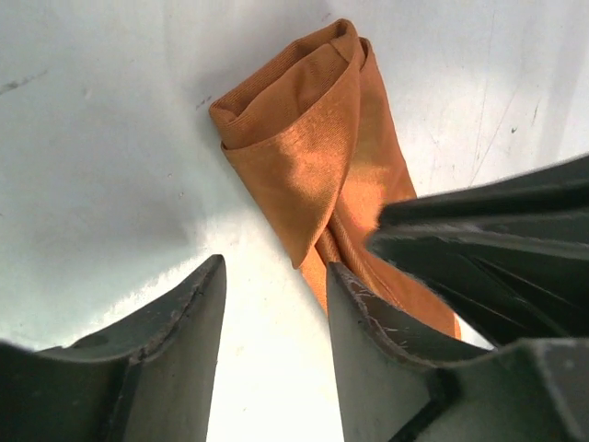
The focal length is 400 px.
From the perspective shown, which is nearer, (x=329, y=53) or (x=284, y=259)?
(x=329, y=53)

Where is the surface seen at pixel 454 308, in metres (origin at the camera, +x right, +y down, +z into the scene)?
(0.060, 0.033, 0.150)

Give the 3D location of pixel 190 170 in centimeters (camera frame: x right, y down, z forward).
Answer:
(-3.9, -1.8, 14.4)

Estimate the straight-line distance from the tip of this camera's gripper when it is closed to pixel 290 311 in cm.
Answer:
6.2

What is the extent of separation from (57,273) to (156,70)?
0.237ft

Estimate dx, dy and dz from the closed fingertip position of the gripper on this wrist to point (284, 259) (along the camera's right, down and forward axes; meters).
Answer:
(0.003, 0.000, 0.042)

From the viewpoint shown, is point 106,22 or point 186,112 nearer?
point 106,22

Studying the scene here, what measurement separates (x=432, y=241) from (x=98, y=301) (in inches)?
4.58

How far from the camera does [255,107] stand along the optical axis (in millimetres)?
138

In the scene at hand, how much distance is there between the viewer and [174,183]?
0.141 metres

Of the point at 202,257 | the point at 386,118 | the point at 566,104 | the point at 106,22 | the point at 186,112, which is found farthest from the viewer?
the point at 566,104

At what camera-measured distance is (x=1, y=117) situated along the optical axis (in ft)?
0.334

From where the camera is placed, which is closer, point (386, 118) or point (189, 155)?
point (189, 155)

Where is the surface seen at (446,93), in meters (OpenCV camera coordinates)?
(0.096, -0.081, 0.254)

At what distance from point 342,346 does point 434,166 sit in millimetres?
186

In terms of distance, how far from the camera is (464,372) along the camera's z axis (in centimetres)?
4.4

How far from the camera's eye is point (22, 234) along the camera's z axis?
4.40 inches

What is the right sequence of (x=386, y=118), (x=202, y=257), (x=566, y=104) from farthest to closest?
(x=566, y=104)
(x=386, y=118)
(x=202, y=257)

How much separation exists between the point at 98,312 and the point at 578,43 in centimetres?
48.6

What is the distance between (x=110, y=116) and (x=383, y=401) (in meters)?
0.110

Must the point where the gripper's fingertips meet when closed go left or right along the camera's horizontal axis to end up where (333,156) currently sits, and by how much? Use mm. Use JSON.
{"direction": "right", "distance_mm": 22}

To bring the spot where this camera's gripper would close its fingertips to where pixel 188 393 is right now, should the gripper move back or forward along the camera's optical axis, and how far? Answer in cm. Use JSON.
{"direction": "back", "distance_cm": 5.8}

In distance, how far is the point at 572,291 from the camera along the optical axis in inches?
4.94

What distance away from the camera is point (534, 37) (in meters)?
0.324

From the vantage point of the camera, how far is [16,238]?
0.364 ft

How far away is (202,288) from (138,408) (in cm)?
5.2

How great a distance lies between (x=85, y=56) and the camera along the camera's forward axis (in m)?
0.112
